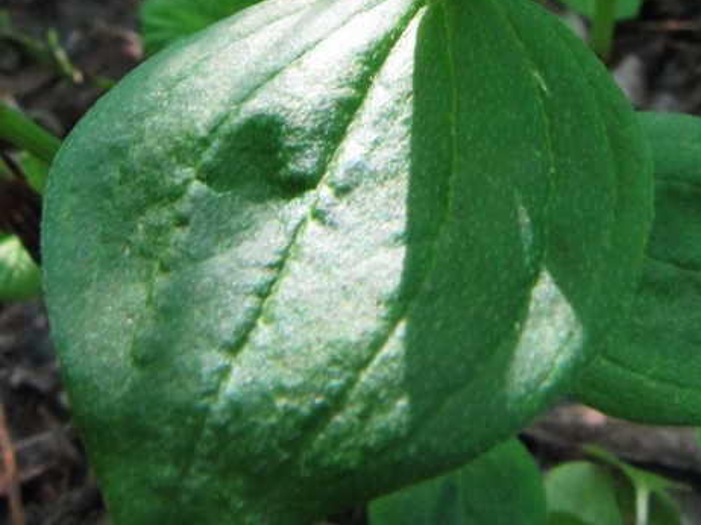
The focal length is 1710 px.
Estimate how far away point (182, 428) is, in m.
0.088
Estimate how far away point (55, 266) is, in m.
0.094
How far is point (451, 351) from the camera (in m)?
0.087
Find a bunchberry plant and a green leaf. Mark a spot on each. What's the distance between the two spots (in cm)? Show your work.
Bunchberry plant: at (416, 82), depth ≈ 9.6 cm
Green leaf: at (331, 254), depth ≈ 9.1 cm
Difference across the image ≈ 1.0 cm
Depth difference = 9.6 - 9.1 = 0.5 cm
Straight-line distance = √(difference across the image² + depth difference²) = √(1.0² + 0.5²) = 1.1 cm
